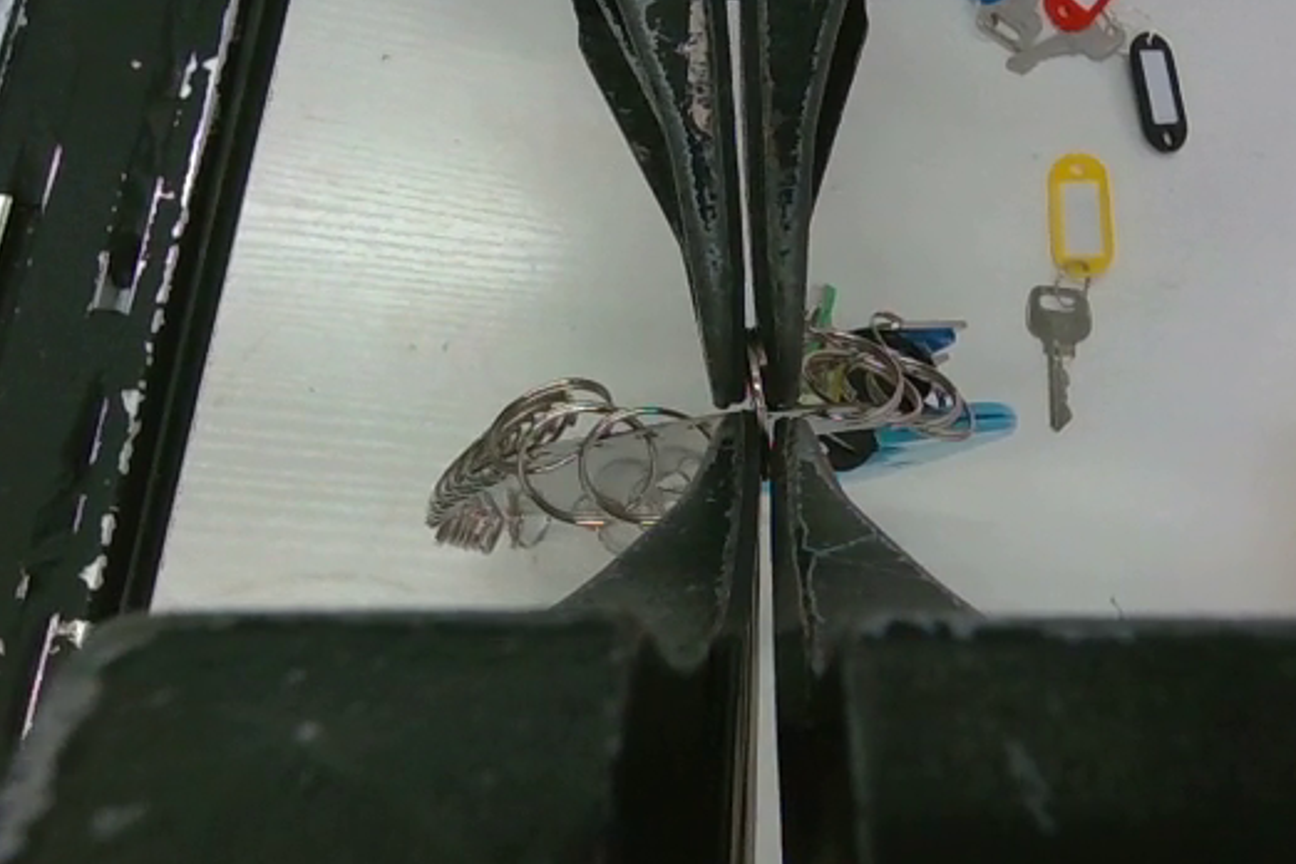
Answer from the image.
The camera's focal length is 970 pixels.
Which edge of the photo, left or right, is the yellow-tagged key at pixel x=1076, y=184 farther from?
left
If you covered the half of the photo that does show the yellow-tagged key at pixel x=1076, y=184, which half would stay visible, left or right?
left
